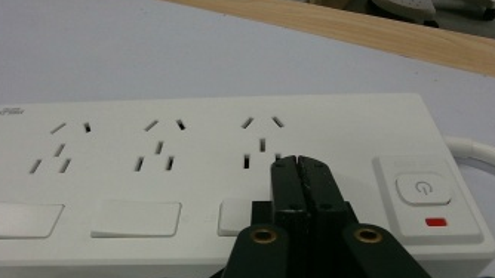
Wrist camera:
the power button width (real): 18 mm
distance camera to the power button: 115 mm
